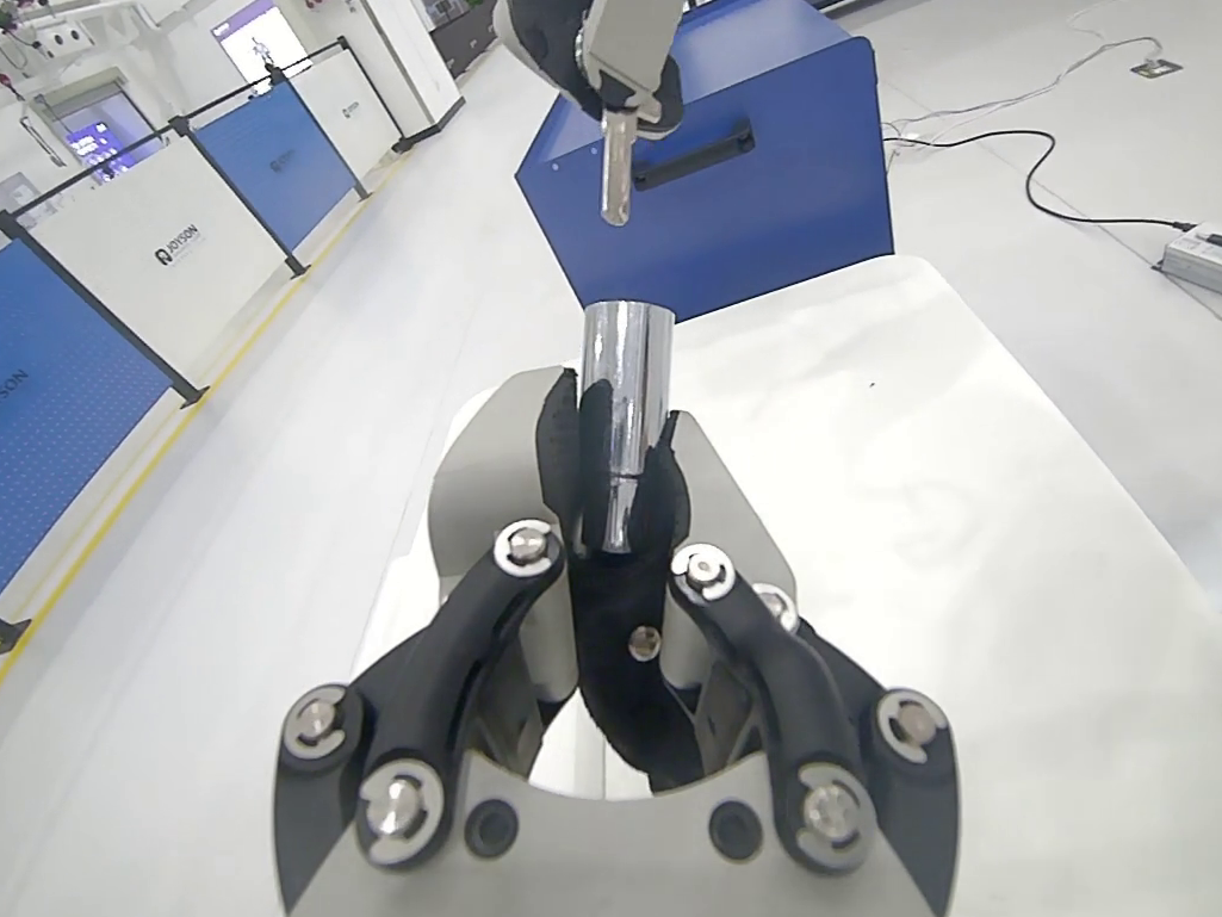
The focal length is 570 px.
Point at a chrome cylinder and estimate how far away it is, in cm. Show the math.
Location: (625, 353)
Edge pixels: (615, 553), (630, 301)
Span in pixels = √((630 - 615)² + (553 - 301)²) = 252 px
Actual span ≈ 5.1 cm
Depth = focal length · actual span / span in pixels = 570 · 5.1 / 252 = 11.5 cm
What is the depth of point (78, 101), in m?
4.111
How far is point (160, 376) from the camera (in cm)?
296.1
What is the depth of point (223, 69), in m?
4.776
